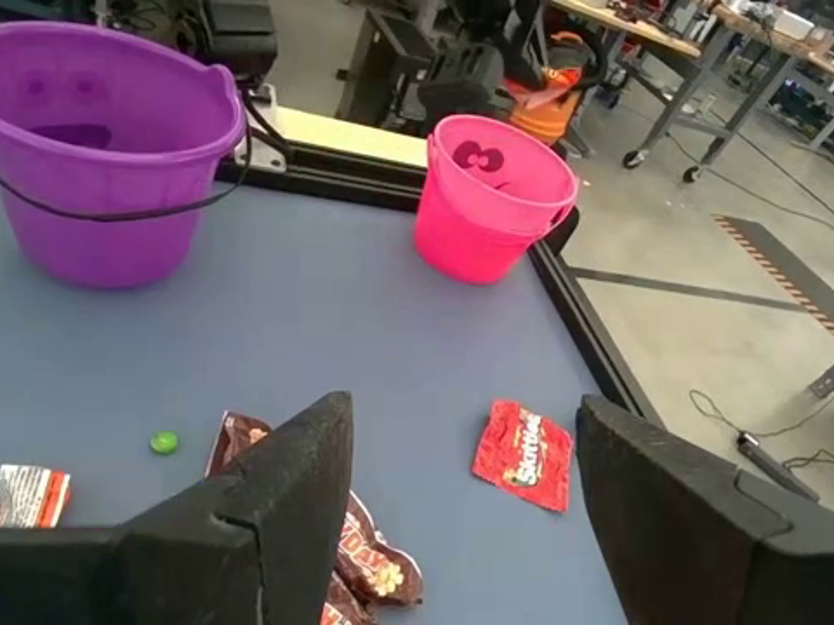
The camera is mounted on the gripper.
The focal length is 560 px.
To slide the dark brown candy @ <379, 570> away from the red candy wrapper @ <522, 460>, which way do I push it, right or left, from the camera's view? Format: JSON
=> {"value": "left"}
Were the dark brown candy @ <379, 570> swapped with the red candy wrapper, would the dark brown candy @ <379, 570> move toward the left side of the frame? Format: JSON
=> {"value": "no"}
